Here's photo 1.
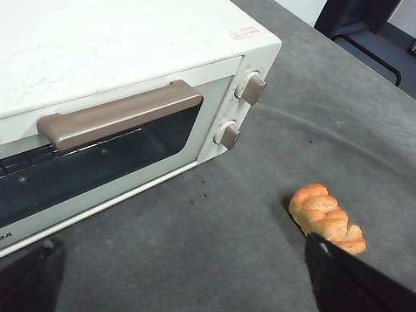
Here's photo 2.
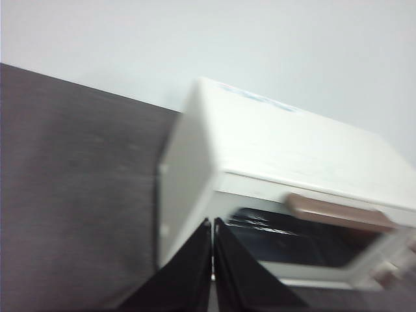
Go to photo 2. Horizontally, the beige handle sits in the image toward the right.
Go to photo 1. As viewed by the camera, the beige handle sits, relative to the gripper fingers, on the left.
